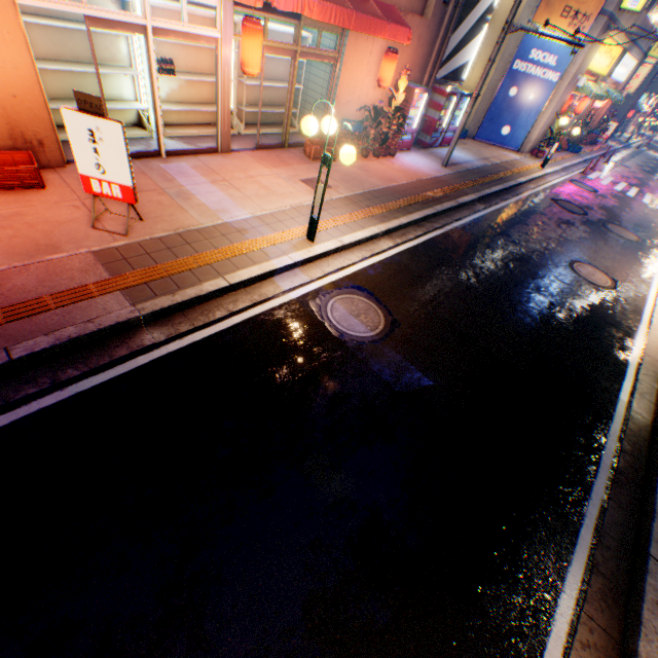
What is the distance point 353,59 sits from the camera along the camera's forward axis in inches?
383

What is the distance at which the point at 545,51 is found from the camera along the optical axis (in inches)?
589

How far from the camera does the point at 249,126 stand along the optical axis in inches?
416

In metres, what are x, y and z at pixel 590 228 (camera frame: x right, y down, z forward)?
(9.84, -3.77, 12.37)

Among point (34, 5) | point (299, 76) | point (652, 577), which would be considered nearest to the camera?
point (652, 577)

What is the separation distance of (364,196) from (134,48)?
20.9 feet

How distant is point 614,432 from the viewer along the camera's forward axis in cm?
526

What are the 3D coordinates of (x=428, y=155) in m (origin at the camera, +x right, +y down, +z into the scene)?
(4.08, -7.12, 13.52)

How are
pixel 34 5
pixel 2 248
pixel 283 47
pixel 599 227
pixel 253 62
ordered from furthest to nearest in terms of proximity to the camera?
pixel 599 227 → pixel 283 47 → pixel 253 62 → pixel 34 5 → pixel 2 248

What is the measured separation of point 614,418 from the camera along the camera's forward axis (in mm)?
5477

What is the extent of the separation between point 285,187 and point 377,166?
4408 millimetres

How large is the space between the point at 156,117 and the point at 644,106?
178 feet

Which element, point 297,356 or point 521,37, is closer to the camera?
point 297,356

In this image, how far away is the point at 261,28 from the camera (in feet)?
22.4

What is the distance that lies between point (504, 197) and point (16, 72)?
45.3 ft

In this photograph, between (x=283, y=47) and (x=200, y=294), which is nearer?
(x=200, y=294)

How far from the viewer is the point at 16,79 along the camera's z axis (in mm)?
5422

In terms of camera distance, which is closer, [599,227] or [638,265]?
[638,265]

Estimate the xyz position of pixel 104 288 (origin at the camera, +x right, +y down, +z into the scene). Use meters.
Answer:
(-3.16, -0.57, 4.63)

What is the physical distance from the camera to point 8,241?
4863 millimetres

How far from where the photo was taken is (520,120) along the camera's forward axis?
55.3 feet

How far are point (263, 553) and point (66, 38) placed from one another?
1013cm

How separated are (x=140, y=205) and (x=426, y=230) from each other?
6.76 meters
